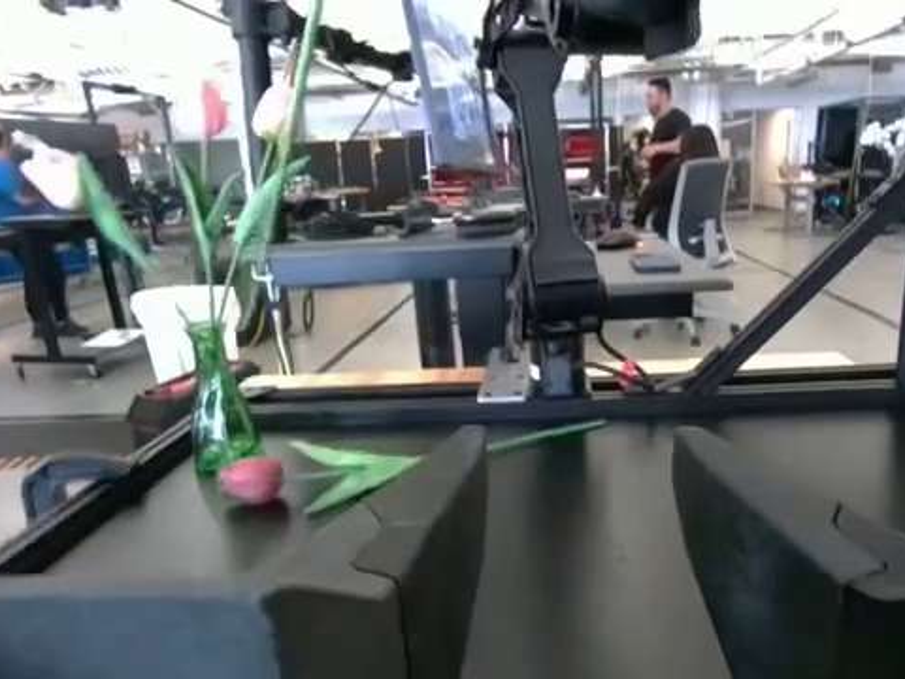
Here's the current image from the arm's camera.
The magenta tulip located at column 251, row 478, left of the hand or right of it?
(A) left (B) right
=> A
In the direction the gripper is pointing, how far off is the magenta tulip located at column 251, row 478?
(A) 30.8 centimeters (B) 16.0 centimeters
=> A
